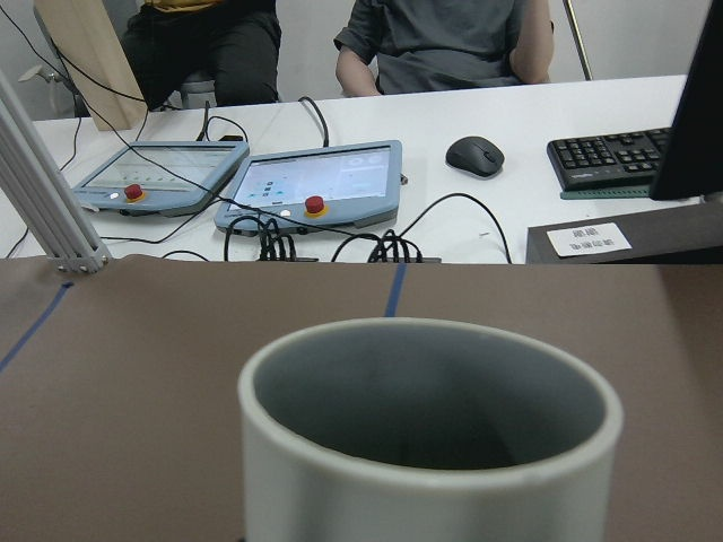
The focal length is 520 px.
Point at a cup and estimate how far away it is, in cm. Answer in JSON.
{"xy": [395, 429], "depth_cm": 15.3}
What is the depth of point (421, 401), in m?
0.149
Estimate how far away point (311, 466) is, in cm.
9.3
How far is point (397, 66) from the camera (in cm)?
140.9
